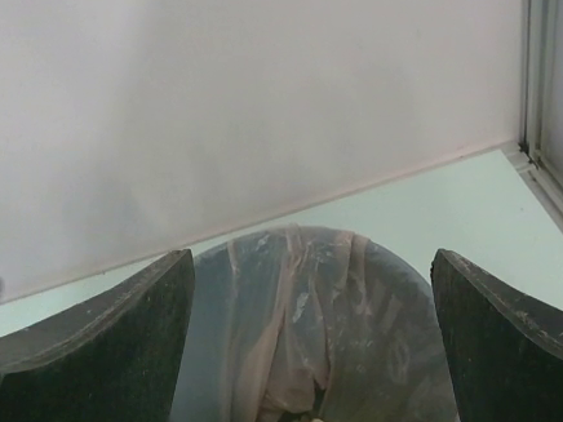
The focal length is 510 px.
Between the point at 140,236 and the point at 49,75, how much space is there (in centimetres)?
27.7

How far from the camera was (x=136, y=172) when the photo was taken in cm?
71.8

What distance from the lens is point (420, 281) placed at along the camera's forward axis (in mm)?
296

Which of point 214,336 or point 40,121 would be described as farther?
point 40,121

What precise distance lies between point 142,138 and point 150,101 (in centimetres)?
5.7

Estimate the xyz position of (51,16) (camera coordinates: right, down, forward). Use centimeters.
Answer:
(-25.4, -21.6, 56.9)

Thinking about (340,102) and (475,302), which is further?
(340,102)

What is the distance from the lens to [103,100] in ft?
2.106

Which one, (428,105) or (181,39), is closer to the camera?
(181,39)

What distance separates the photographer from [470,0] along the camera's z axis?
0.609m

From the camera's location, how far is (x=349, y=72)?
65.5 cm

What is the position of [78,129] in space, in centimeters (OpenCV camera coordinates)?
(-26.0, -10.5, 66.4)

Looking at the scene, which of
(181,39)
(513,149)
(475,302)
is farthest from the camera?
(513,149)

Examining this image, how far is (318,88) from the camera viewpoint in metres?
0.664

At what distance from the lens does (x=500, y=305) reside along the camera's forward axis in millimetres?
97

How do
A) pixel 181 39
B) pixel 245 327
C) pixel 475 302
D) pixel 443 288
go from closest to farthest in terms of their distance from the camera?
pixel 475 302, pixel 443 288, pixel 245 327, pixel 181 39

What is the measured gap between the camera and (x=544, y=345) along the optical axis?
0.077 metres

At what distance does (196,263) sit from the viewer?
1.216ft

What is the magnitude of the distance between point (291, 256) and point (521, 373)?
0.870 ft

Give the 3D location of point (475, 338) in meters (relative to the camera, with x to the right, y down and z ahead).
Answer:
(0.043, 0.028, 0.109)

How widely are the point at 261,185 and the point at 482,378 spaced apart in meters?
0.661

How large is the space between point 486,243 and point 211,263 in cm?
41.3

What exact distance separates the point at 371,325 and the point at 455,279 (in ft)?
0.834
